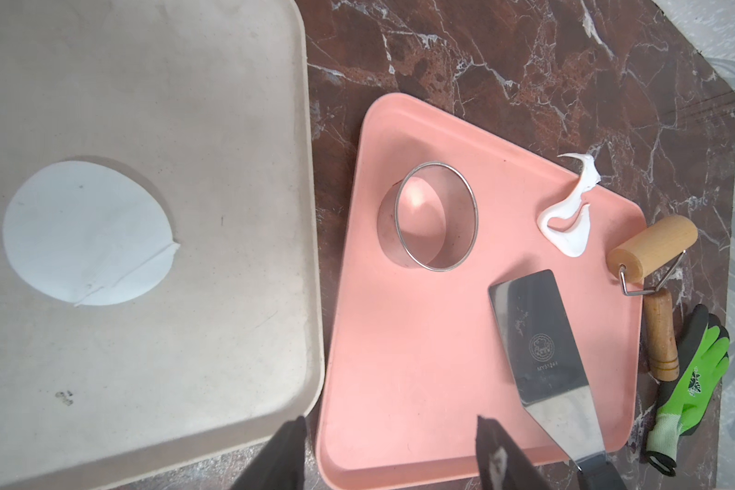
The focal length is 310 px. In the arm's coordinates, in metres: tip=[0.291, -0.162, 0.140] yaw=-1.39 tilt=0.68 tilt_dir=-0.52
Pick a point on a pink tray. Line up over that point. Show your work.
Pink tray: pixel (417, 366)
Spot straight below the gripper: (301, 349)
Gap right in the image ≈ 0.090 m
Gap up in the image ≈ -0.023 m
Image right, in the arm's axes = (cos(yaw), sin(yaw)) = (cos(-1.39), sin(-1.39)) = (0.180, -0.984)
Image up, in the arm's axes = (-sin(yaw), cos(yaw)) = (0.984, 0.180)
Move = gap right × image right + gap up × image up = 0.090 × (0.180, -0.984) + (-0.023) × (0.984, 0.180) = (-0.006, -0.093) m
Target = tip + move = (0.291, -0.162) + (-0.006, -0.093) = (0.285, -0.255) m
Length of the move = √((-0.006)² + (-0.093)²) = 0.093 m
Lined up to begin with (within 0.02 m)? 0.093 ≥ 0.02, so no
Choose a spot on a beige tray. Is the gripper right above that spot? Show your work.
Beige tray: pixel (149, 80)
Spot straight below the gripper: (301, 349)
Gap right in the image ≈ -0.084 m
Gap up in the image ≈ 0.147 m
Image right, in the arm's axes = (cos(yaw), sin(yaw)) = (cos(-1.39), sin(-1.39)) = (0.180, -0.984)
Image up, in the arm's axes = (-sin(yaw), cos(yaw)) = (0.984, 0.180)
Move = gap right × image right + gap up × image up = -0.084 × (0.180, -0.984) + 0.147 × (0.984, 0.180) = (0.130, 0.109) m
Target = tip + move = (0.291, -0.162) + (0.130, 0.109) = (0.421, -0.053) m
Length of the move = √(0.130² + 0.109²) = 0.170 m
Lined up (within 0.02 m)? 0.170 ≥ 0.02, so no
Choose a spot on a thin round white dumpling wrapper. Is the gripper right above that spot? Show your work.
Thin round white dumpling wrapper: pixel (91, 247)
Spot straight below the gripper: (301, 349)
Gap right in the image ≈ -0.106 m
Gap up in the image ≈ 0.060 m
Image right, in the arm's axes = (cos(yaw), sin(yaw)) = (cos(-1.39), sin(-1.39)) = (0.180, -0.984)
Image up, in the arm's axes = (-sin(yaw), cos(yaw)) = (0.984, 0.180)
Move = gap right × image right + gap up × image up = -0.106 × (0.180, -0.984) + 0.060 × (0.984, 0.180) = (0.040, 0.115) m
Target = tip + move = (0.291, -0.162) + (0.040, 0.115) = (0.331, -0.047) m
Length of the move = √(0.040² + 0.115²) = 0.122 m
Lined up (within 0.02 m)? 0.122 ≥ 0.02, so no
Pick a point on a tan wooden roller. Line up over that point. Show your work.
Tan wooden roller: pixel (645, 253)
Spot straight below the gripper: (301, 349)
Gap right in the image ≈ 0.352 m
Gap up in the image ≈ 0.066 m
Image right, in the arm's axes = (cos(yaw), sin(yaw)) = (cos(-1.39), sin(-1.39)) = (0.180, -0.984)
Image up, in the arm's axes = (-sin(yaw), cos(yaw)) = (0.984, 0.180)
Move = gap right × image right + gap up × image up = 0.352 × (0.180, -0.984) + 0.066 × (0.984, 0.180) = (0.128, -0.334) m
Target = tip + move = (0.291, -0.162) + (0.128, -0.334) = (0.419, -0.496) m
Length of the move = √(0.128² + (-0.334)²) = 0.358 m
Lined up to begin with (within 0.02 m)? 0.358 ≥ 0.02, so no
